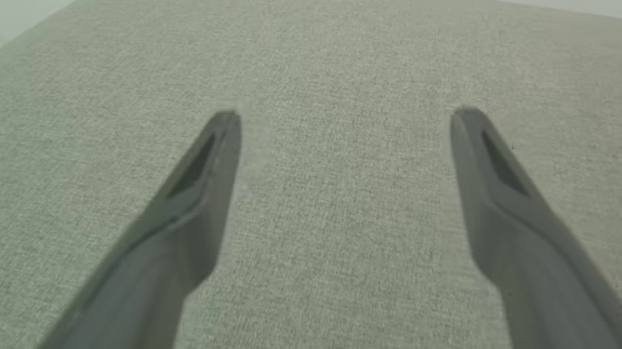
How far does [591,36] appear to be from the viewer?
39.3cm

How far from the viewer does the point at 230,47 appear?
36.1cm

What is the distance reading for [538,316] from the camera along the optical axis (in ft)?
0.233

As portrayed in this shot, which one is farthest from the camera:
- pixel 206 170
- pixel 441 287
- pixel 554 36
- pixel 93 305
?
pixel 554 36

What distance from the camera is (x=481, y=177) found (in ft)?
0.286

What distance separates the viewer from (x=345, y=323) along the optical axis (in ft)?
0.709

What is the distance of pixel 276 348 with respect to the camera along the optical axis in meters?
0.211

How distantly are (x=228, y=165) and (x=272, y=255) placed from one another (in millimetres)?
147

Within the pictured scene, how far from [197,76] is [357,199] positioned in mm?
144

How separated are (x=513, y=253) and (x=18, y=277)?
221mm

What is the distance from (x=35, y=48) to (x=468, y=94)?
311 millimetres

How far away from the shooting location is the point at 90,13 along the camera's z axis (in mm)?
432

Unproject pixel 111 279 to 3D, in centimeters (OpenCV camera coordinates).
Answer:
(-2.6, 1.3, 7.1)

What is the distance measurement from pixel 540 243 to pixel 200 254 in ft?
0.169

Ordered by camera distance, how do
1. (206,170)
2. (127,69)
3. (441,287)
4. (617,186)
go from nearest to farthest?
(206,170)
(441,287)
(617,186)
(127,69)

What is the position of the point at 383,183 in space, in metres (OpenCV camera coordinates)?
(0.037, 0.004, 0.262)

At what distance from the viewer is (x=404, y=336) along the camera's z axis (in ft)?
0.695

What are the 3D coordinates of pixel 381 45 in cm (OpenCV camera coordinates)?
(5.1, -9.3, 36.4)

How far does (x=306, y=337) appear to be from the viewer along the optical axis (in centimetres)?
21.3

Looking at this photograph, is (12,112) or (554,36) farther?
(554,36)

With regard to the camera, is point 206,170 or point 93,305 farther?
point 206,170

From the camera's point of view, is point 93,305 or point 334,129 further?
point 334,129

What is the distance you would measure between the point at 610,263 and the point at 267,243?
0.504 ft
